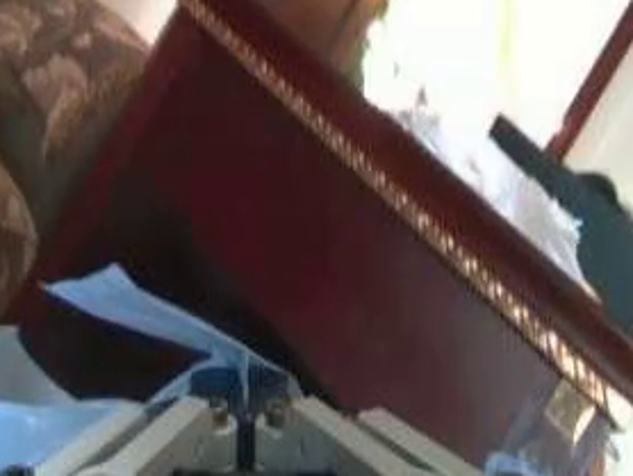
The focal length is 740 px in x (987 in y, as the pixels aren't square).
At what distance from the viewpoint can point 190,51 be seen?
2.306ft

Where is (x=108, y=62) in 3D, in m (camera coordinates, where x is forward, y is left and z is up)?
(1.370, 0.400, 0.252)

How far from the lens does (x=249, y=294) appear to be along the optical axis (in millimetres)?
650

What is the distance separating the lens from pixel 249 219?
2.169 feet

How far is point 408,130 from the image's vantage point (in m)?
0.645

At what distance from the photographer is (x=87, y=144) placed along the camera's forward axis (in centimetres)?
128.8

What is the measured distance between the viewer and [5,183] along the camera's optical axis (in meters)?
1.153

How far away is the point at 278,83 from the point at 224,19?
0.078 meters

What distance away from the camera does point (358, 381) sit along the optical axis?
62.0 cm

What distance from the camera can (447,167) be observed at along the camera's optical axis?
2.066ft

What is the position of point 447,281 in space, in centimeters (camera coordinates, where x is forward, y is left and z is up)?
(61.8, -10.1, -2.4)

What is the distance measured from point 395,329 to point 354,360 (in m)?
0.038

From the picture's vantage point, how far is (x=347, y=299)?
2.073 feet

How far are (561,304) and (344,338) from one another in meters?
0.164

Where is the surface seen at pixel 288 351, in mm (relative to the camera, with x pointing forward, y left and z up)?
(653, 27, -72)
